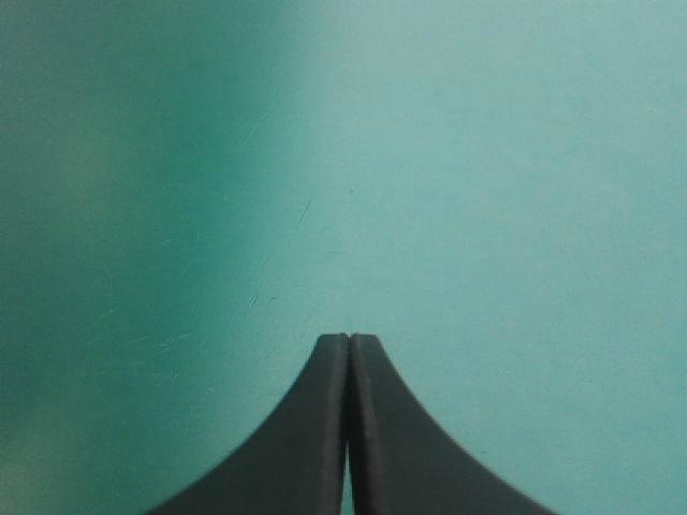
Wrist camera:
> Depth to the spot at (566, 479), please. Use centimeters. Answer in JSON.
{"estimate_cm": 33.9}
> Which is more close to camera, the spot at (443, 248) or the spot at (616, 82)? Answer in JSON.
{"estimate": "spot at (443, 248)"}
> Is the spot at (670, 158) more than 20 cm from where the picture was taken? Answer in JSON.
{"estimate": true}
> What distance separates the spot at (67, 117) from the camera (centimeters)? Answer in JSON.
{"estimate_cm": 46.0}
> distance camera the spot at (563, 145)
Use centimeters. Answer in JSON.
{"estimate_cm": 44.5}
